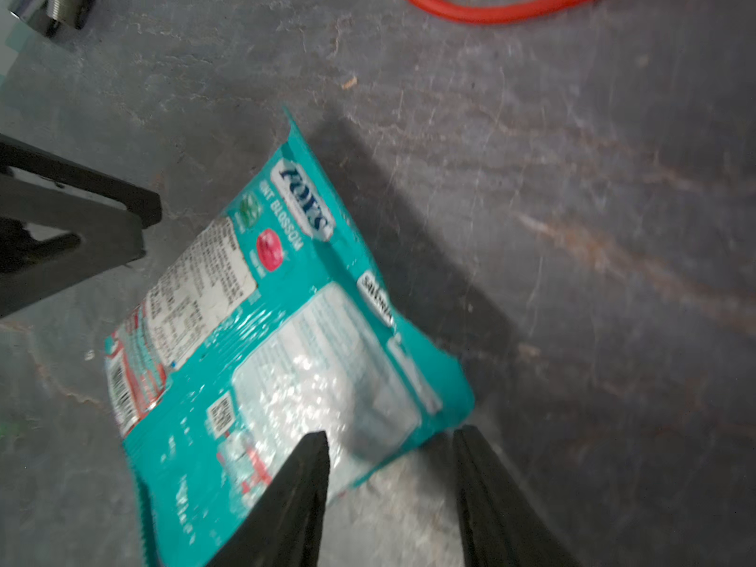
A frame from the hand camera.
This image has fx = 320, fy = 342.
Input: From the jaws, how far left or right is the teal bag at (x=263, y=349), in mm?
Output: Left: 50 millimetres.
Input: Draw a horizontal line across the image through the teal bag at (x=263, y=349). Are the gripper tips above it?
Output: No.
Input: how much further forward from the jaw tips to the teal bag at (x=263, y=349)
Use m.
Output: 0.035 metres.
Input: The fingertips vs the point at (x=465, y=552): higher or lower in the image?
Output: Higher.
